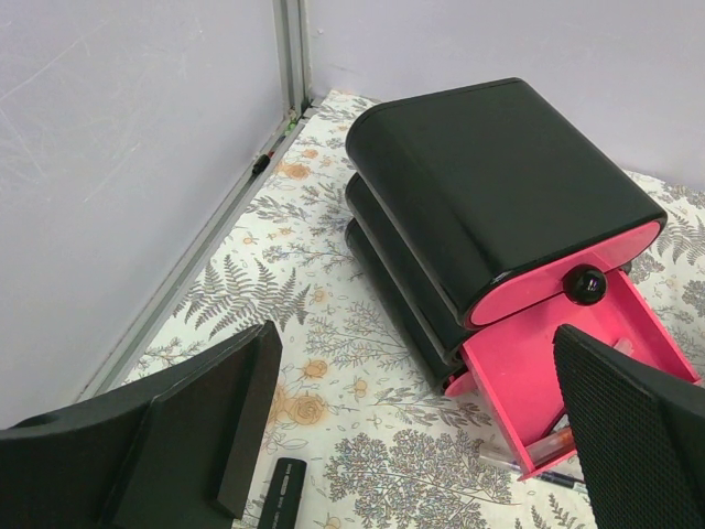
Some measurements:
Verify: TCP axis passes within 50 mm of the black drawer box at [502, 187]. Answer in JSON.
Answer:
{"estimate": false}
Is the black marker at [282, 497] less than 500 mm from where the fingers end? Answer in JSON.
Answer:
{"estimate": true}
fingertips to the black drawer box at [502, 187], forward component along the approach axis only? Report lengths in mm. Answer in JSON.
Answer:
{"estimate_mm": 187}
